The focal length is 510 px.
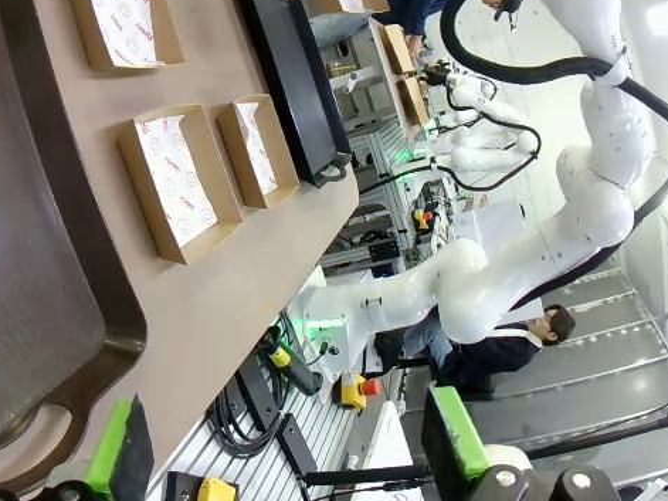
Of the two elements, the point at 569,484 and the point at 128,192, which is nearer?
the point at 569,484

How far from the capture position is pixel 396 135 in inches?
114.48

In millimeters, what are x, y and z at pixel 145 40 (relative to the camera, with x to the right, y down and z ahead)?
(-201, -226, 493)

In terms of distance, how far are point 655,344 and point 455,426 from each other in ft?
15.442

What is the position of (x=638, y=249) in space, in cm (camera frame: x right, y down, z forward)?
(280.6, 0.6, 414.6)

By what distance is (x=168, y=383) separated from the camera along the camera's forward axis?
1.423 ft

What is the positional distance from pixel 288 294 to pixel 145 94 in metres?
0.339

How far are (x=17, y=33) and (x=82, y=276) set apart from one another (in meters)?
0.198

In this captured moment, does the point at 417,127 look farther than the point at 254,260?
Yes

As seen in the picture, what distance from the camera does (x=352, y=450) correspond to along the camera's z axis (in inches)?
46.55

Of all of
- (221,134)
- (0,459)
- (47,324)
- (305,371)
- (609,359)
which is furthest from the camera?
(609,359)

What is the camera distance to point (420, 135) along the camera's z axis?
2975 mm

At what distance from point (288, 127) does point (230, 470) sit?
55.1 centimetres

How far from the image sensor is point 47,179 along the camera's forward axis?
343mm

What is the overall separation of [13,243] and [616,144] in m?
0.760

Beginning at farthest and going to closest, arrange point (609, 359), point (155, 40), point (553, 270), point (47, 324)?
point (609, 359)
point (553, 270)
point (155, 40)
point (47, 324)

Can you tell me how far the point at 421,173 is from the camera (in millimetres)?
2954

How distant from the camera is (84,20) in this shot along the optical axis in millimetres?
398

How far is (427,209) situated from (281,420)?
2.190 meters

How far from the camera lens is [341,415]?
3.836 feet

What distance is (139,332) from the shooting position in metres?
0.380

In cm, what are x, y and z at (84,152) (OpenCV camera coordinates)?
(-20.8, -8.1, 38.9)
